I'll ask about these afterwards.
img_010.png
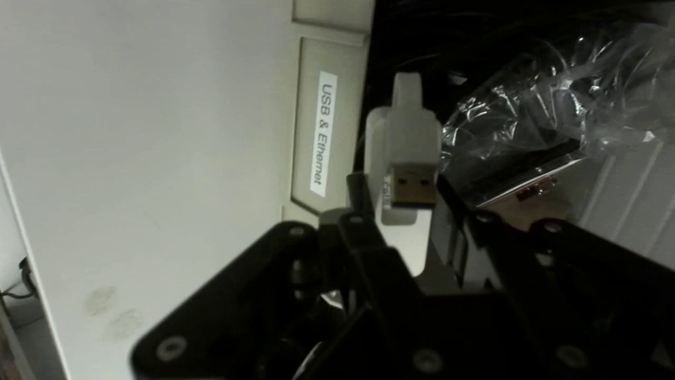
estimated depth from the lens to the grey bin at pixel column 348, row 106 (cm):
20.7
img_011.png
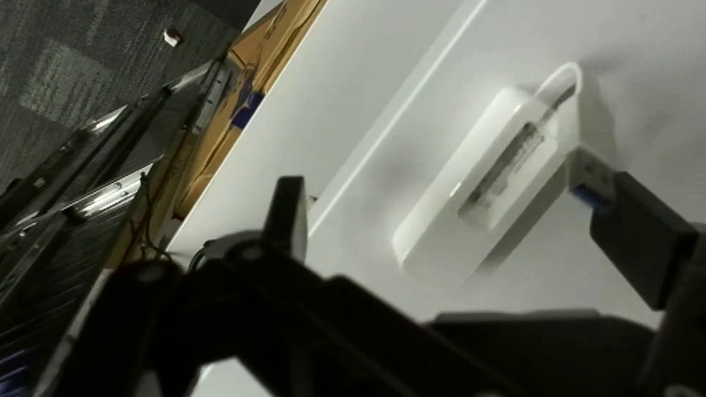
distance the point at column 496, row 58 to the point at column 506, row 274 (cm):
8.5
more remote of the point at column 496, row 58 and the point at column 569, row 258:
point at column 569, row 258
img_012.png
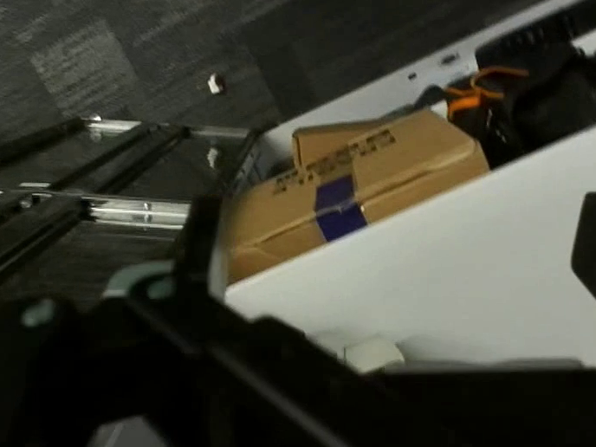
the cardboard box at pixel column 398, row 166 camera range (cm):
75.3
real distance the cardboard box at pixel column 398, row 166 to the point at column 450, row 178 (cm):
7.5
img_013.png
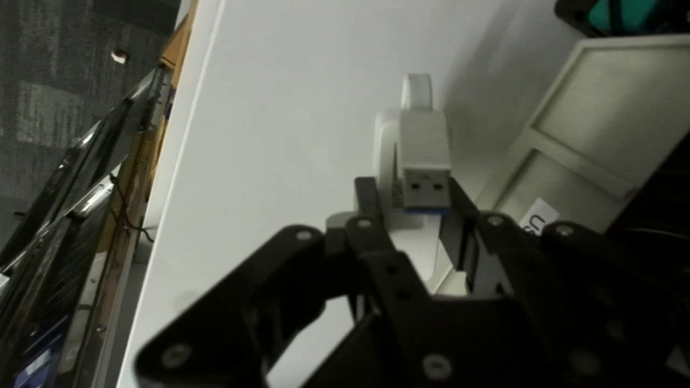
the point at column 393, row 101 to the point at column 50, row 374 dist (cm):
45.8
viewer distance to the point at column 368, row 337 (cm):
8.2
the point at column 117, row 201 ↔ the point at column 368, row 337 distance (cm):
71.1
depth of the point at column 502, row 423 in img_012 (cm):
8.4
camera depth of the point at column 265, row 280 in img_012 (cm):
62.4
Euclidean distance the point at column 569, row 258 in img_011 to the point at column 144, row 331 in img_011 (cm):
16.5
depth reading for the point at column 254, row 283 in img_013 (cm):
9.9
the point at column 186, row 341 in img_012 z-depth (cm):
9.9
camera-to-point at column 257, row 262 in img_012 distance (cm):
72.4
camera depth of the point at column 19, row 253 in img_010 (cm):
47.9
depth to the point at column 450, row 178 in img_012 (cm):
69.9
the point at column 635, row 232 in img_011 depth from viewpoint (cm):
13.2
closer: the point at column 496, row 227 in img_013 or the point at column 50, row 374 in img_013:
point at column 496, row 227 in img_013
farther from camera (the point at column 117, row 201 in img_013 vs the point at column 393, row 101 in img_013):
point at column 117, row 201 in img_013
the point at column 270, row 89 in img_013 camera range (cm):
17.8
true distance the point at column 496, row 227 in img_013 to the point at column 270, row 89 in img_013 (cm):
11.3
